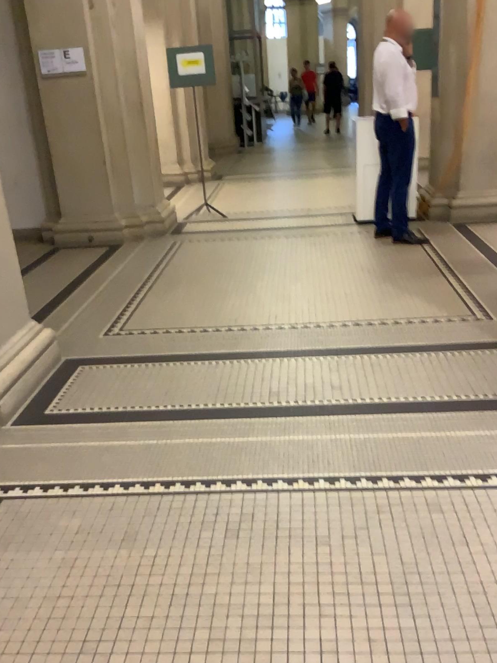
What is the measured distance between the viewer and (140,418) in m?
3.05

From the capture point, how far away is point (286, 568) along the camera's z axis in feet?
6.77

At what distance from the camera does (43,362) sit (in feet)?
11.9

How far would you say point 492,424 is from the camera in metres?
2.75

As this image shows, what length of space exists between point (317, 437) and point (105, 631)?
1.21m

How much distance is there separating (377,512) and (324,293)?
2.37 metres

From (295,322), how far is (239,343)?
1.42ft

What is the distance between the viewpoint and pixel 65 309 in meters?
4.46

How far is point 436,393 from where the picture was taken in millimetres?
3079

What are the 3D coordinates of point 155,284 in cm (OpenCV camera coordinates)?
(-67, -34, 485)

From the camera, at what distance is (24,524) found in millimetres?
2364

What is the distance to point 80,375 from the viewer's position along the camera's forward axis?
3.53 metres

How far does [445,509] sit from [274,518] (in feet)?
1.92

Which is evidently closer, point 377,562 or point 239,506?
point 377,562

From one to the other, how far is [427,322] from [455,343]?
341 millimetres

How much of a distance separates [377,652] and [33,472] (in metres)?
1.56

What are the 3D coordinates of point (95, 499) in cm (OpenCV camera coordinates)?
(-57, 63, 247)

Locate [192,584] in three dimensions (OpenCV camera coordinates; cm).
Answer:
(-17, 77, 202)

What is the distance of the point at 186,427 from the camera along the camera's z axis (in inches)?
115
